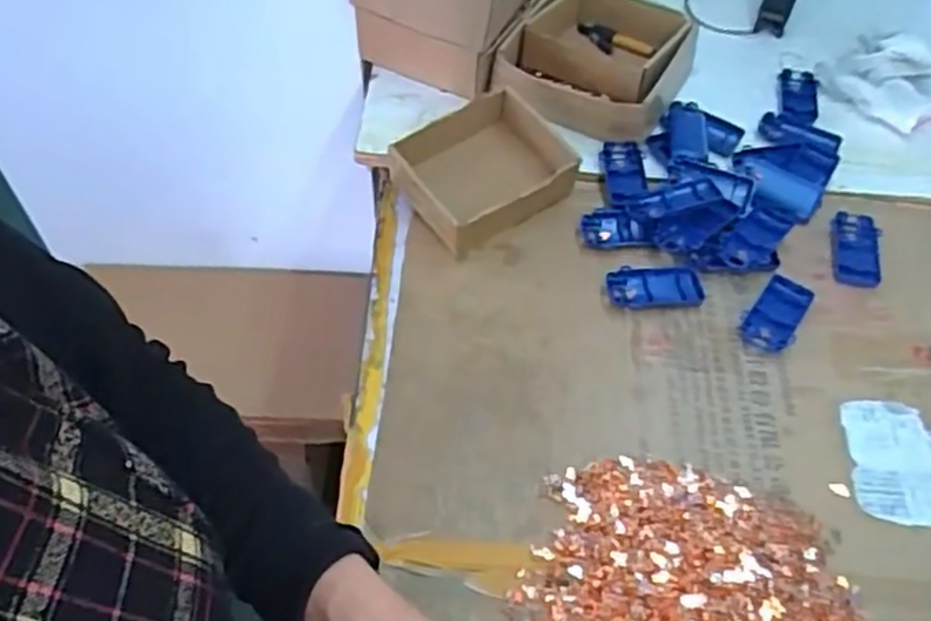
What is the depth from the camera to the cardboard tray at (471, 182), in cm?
82.7
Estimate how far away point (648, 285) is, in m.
0.767
